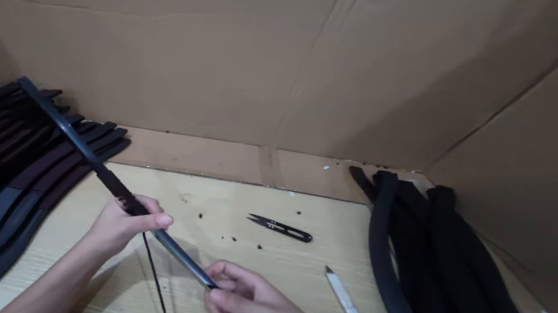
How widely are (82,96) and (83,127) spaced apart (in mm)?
108

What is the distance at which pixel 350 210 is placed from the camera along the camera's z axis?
1.831 feet

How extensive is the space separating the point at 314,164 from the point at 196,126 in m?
0.290

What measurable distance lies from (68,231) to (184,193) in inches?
7.79

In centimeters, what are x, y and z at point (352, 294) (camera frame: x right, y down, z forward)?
(8.7, 23.7, 39.1)

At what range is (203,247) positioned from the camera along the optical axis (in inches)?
14.51

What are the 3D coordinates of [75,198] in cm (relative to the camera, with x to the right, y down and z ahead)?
(-31.8, 9.1, 35.2)

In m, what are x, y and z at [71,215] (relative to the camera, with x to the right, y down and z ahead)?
(-0.308, 0.121, 0.331)

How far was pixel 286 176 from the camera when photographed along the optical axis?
591 mm

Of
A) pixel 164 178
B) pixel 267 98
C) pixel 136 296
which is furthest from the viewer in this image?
pixel 267 98

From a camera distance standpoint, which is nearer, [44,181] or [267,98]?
[44,181]

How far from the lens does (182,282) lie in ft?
1.022

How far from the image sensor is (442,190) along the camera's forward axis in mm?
641

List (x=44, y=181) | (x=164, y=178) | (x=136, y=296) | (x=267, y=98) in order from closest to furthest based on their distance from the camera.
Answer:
(x=136, y=296), (x=44, y=181), (x=164, y=178), (x=267, y=98)

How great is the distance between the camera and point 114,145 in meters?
0.487

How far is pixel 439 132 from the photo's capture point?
2.236ft

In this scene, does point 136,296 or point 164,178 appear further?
point 164,178

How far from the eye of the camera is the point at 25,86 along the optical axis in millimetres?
176

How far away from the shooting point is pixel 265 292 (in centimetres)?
27.3

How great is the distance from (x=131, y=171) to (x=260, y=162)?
0.278 meters

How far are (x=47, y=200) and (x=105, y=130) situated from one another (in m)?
0.252

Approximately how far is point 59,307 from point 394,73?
2.159ft
